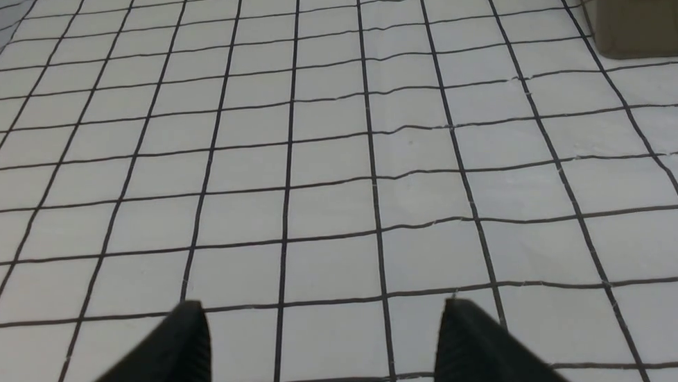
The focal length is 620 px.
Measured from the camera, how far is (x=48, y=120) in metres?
0.41

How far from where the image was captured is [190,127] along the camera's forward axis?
0.39 metres

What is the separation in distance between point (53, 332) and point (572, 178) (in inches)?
10.48

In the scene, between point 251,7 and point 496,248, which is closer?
point 496,248

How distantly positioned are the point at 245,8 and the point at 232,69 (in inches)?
3.35

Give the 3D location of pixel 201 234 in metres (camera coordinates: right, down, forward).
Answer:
(-0.072, 0.023, 0.326)

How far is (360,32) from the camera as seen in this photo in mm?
455

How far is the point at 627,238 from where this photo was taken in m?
0.30

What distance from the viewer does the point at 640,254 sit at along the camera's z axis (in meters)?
0.29

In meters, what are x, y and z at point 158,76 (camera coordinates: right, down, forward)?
(-0.129, -0.081, 0.441)

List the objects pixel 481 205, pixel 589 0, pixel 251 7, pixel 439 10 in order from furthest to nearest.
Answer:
pixel 251 7 > pixel 439 10 > pixel 589 0 > pixel 481 205

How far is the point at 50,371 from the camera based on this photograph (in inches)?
10.76

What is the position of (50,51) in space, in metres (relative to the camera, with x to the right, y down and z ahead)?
(-0.225, -0.109, 0.480)

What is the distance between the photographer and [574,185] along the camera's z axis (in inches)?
12.78

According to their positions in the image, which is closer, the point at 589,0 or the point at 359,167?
the point at 359,167

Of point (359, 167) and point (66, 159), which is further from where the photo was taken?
point (66, 159)

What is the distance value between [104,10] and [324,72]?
0.739ft

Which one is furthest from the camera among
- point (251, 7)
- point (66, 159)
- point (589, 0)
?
point (251, 7)

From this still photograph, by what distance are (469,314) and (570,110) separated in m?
0.29

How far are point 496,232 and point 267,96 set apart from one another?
0.589ft

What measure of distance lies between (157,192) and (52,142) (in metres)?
0.10

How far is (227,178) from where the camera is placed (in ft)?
1.17

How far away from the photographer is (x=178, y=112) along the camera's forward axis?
407 millimetres
